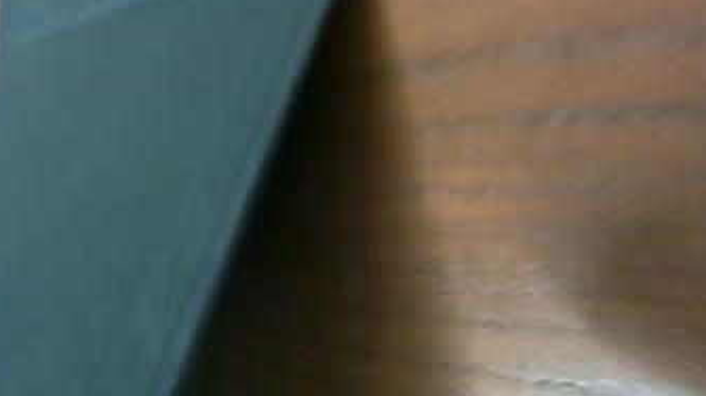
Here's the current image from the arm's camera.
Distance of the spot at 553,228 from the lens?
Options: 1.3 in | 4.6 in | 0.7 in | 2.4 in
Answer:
4.6 in
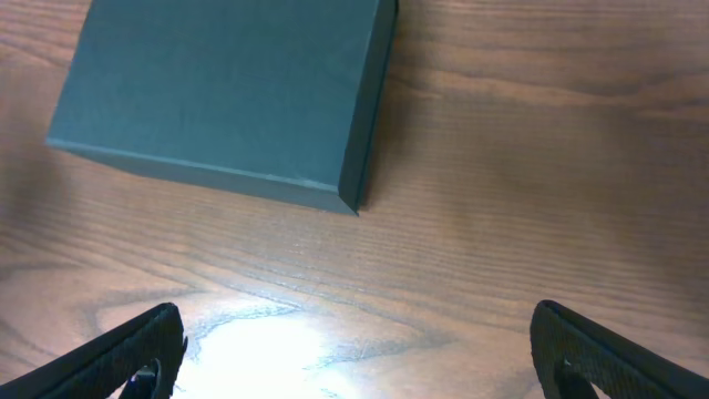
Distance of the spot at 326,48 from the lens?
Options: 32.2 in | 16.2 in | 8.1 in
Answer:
8.1 in
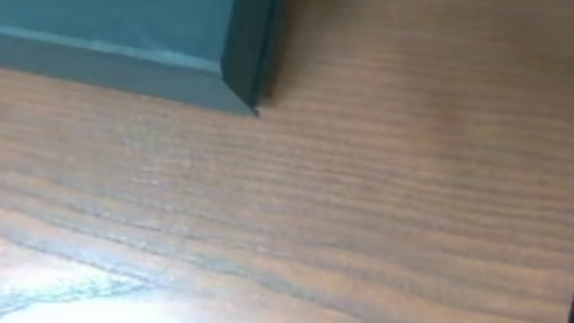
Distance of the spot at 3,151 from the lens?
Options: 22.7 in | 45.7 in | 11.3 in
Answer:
11.3 in
